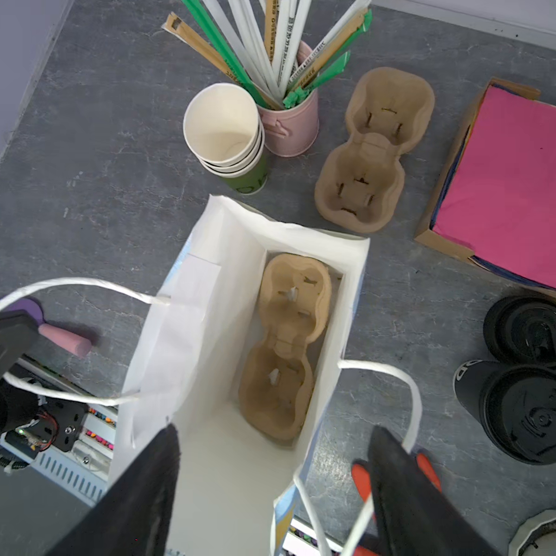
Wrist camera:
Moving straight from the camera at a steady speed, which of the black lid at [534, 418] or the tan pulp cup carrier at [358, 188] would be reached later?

the tan pulp cup carrier

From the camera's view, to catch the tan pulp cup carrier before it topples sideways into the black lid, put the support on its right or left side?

right

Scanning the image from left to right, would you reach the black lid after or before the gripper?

after

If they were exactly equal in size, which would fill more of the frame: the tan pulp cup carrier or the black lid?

the black lid

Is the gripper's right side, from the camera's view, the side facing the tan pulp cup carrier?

yes

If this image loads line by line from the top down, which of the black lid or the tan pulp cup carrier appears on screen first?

the tan pulp cup carrier

